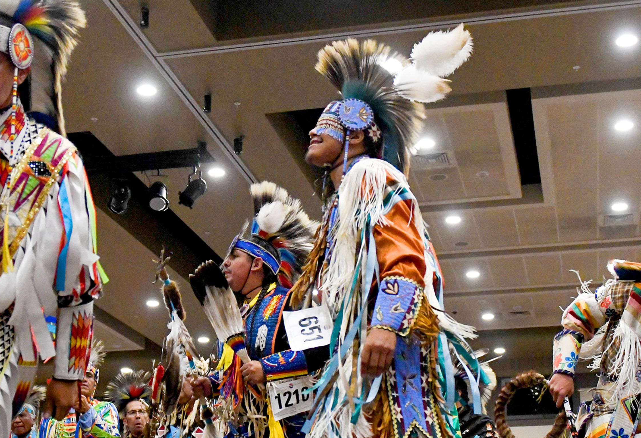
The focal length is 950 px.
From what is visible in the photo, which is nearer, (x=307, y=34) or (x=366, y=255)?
(x=366, y=255)

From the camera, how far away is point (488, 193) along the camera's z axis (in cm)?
1048

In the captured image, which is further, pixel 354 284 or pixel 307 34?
pixel 307 34

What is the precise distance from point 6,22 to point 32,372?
3.03 ft

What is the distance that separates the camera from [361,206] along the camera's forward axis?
269 cm

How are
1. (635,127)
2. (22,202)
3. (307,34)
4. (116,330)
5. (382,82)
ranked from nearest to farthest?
(22,202) → (382,82) → (307,34) → (635,127) → (116,330)

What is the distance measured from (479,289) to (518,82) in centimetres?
624

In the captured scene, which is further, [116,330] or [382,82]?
[116,330]

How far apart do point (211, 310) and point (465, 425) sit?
5.45ft

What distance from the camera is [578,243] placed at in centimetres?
1205

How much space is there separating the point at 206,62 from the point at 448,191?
141 inches

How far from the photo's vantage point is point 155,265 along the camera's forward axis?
12602 mm

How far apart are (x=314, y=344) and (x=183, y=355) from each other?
2.03 m

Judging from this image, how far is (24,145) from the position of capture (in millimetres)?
2448

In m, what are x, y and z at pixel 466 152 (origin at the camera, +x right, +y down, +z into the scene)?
(1.46, -0.66, 9.47)

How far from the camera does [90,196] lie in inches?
96.8

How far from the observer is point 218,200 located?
427 inches

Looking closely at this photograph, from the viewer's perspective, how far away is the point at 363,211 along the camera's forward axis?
2672mm

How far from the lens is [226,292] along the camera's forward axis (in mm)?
4209

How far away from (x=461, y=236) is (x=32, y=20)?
376 inches

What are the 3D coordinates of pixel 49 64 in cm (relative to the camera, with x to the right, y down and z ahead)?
(-76, -43, 269)

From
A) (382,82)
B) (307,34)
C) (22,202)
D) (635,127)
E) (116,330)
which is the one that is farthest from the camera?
(116,330)

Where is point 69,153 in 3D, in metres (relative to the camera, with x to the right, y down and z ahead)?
(-0.65, -0.17, 2.50)
